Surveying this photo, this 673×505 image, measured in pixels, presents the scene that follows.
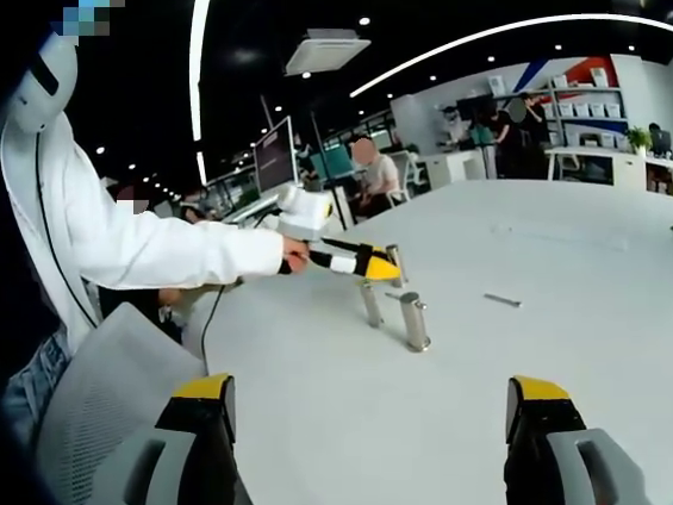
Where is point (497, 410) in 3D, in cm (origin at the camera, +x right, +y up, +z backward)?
(12.5, -12.4, -14.1)

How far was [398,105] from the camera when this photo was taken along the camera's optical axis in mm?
4945

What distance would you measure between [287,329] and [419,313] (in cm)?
21.6

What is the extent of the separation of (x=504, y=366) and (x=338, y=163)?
1939mm

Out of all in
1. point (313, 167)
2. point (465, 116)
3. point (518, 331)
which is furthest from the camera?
point (465, 116)

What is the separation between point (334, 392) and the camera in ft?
0.740

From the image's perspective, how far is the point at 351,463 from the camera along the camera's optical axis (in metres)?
0.145

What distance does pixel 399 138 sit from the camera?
5136mm

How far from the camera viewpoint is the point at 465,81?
157.85 inches

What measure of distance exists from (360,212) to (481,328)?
2.330 meters

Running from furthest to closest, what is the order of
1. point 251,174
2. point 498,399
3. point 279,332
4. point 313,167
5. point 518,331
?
point 251,174 > point 313,167 > point 279,332 > point 518,331 > point 498,399

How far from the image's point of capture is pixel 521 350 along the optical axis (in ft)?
0.598

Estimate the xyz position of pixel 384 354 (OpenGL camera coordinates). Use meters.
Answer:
(0.051, -0.110, -0.256)

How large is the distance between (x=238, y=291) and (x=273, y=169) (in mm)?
508

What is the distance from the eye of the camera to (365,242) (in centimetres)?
63.0

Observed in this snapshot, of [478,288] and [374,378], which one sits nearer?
[374,378]

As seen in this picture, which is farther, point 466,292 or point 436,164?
point 436,164

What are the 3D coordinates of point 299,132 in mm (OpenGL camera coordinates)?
(-345, 1075, -2086)

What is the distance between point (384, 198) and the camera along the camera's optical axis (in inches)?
94.32

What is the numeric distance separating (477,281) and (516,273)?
6.4cm

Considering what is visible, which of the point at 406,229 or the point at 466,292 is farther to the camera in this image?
the point at 406,229

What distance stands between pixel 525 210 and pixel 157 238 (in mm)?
748

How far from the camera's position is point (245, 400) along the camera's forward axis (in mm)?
244
